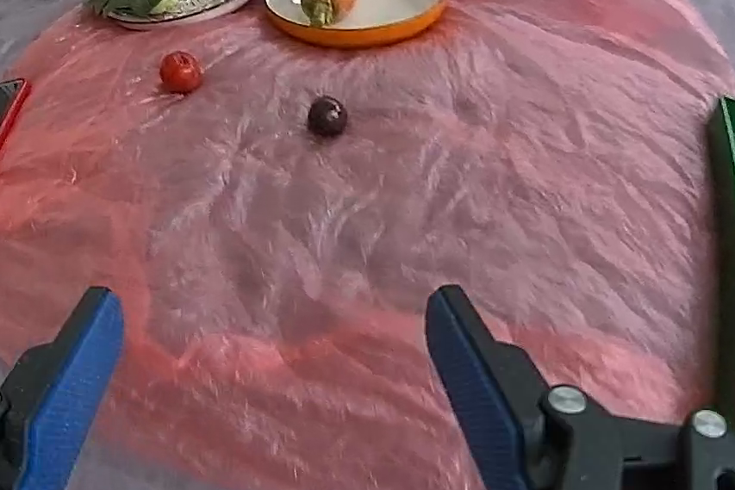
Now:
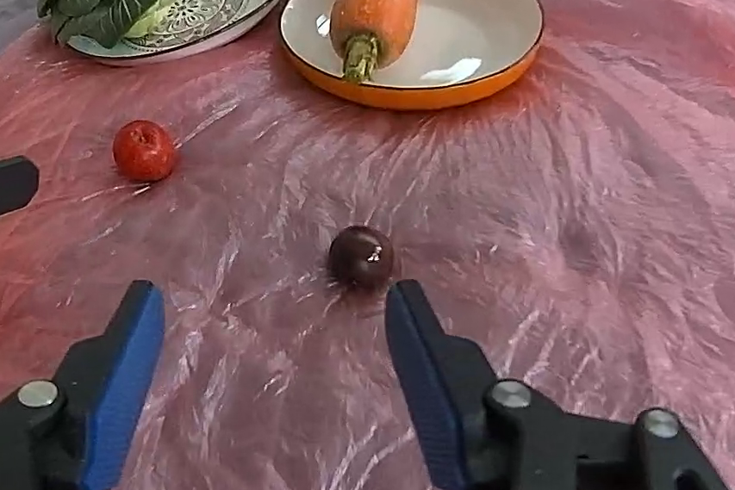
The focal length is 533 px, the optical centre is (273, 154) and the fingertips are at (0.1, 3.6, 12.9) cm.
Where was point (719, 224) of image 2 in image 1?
[567, 96]
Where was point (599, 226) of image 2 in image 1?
[479, 98]
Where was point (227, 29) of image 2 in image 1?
[227, 3]
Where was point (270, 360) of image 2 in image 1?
[275, 172]
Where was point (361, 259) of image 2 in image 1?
[327, 113]
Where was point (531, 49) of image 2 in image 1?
[436, 5]
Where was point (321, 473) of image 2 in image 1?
[313, 226]
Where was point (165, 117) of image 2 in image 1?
[190, 55]
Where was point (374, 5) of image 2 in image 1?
out of view
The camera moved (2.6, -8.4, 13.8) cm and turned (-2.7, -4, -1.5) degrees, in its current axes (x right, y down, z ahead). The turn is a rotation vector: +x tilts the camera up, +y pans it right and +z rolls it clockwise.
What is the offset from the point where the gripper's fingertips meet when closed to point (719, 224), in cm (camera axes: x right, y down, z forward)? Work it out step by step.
Same point in image 1: (567, 96)
Lens distortion: too large to triangulate
Estimated depth ≈ 18.5 cm
Right of the camera ≈ 21.2 cm
Down from the camera ≈ 3.3 cm
From the fingertips = (right, down, depth) - fingertips = (21.2, 3.3, 18.5) - (0.1, 3.6, 12.9) = (21.1, -0.3, 5.6) cm
Would closing now pinch that exact spot? no
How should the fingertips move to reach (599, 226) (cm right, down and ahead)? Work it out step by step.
Same point in image 1: (479, 98)
Lens distortion: too large to triangulate
Estimated depth ≈ 20.3 cm
Right of the camera ≈ 14.5 cm
Down from the camera ≈ 3.2 cm
From the fingertips = (right, down, depth) - fingertips = (14.5, 3.2, 20.3) - (0.1, 3.6, 12.9) = (14.4, -0.4, 7.4) cm
Would closing now pinch that exact spot? no
